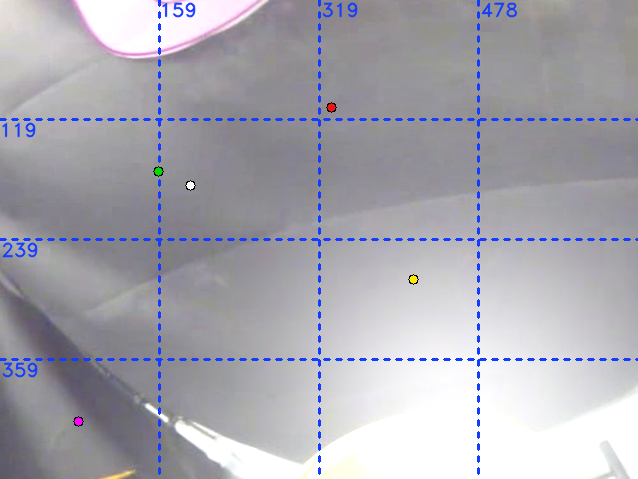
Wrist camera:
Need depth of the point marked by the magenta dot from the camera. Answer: about 52.7 cm
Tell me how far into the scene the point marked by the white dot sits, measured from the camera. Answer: about 47.9 cm
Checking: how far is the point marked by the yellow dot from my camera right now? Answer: about 53.8 cm
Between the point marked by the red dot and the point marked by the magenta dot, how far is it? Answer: about 62.6 cm
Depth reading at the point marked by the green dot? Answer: about 46.9 cm
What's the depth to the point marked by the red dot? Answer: about 42.3 cm
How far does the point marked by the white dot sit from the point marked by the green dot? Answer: about 4.6 cm
